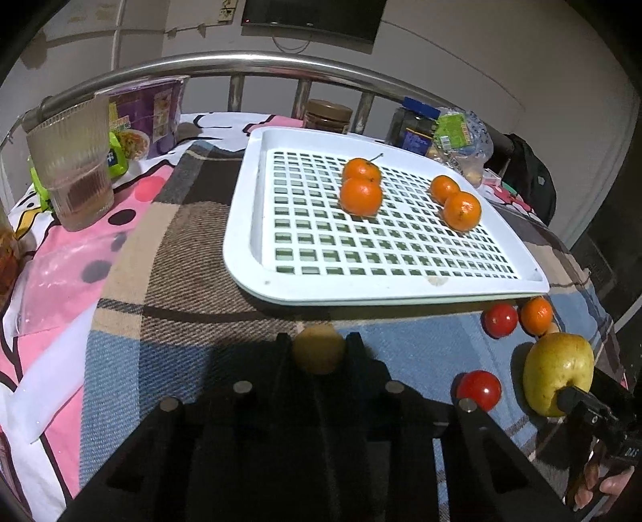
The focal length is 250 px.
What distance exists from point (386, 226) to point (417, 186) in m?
0.13

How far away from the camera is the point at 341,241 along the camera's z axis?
0.18 metres

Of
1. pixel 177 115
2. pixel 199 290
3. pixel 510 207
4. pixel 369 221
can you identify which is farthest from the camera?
pixel 510 207

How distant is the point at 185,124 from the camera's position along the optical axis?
330 mm

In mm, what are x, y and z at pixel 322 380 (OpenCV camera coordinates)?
(3, 54, 120)

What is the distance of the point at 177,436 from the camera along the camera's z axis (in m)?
0.06

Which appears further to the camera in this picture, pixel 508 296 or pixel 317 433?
pixel 508 296

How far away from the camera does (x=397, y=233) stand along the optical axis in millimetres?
203

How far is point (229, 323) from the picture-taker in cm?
12.9

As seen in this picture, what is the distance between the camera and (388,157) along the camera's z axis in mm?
304

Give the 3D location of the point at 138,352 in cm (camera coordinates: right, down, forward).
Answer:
(-9.3, 3.9, 9.9)

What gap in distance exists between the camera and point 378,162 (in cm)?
30.6

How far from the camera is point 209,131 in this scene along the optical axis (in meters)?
0.32

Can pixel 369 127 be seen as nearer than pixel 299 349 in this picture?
No

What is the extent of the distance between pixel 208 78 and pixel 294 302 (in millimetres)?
536

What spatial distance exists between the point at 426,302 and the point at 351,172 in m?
0.14

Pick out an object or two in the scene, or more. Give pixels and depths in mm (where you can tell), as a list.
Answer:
- small tan round fruit (319, 348): 110 mm
- ribbed glass (70, 169)
- white slotted tray (249, 225): 133 mm
- pink cloth (57, 419)
- metal rail (241, 62)
- purple box (147, 113): 188 mm

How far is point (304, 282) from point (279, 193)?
0.12 meters
